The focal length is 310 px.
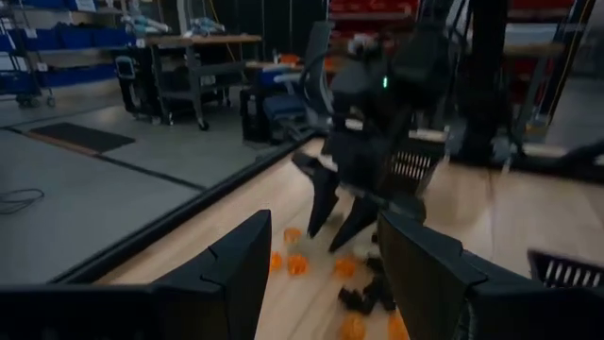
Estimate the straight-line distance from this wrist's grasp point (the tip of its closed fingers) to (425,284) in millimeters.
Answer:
41

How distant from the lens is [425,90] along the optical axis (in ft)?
1.151

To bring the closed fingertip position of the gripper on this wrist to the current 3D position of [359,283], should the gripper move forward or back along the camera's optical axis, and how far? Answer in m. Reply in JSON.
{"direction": "forward", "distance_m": 0.222}

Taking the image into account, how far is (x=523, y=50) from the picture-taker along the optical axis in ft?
6.837

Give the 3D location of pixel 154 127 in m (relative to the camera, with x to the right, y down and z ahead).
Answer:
(-1.774, -0.530, 3.605)

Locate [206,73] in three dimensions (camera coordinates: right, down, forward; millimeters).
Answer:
(-1102, -1120, 3431)

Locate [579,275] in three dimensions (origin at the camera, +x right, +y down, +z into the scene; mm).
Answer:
(261, 97, 286)

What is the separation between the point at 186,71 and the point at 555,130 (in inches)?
160.88

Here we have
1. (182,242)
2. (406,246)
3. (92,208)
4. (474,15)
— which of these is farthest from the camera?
(92,208)

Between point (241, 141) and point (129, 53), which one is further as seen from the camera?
point (129, 53)

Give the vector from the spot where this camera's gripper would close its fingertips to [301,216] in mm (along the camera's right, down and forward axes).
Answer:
(-14, 46, 344)

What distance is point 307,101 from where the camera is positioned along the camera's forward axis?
2271mm

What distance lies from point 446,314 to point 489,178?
1.947ft

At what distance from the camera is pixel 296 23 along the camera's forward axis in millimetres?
4046

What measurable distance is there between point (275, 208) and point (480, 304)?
0.425 m

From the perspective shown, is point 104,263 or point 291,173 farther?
point 291,173

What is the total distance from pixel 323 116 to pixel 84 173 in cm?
200.9

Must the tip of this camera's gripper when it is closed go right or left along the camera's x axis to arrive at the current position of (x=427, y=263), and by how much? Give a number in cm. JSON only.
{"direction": "right", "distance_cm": 2.0}

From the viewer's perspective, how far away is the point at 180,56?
3.560 m

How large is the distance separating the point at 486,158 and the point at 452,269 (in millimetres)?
635

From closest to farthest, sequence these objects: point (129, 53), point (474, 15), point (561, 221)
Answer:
point (561, 221) < point (474, 15) < point (129, 53)

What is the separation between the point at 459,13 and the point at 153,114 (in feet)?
12.871

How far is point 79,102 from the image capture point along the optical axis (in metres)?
4.615

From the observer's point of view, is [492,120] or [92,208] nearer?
[492,120]

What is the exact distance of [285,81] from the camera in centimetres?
223.4

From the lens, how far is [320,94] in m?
2.271

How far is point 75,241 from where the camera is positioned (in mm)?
1689
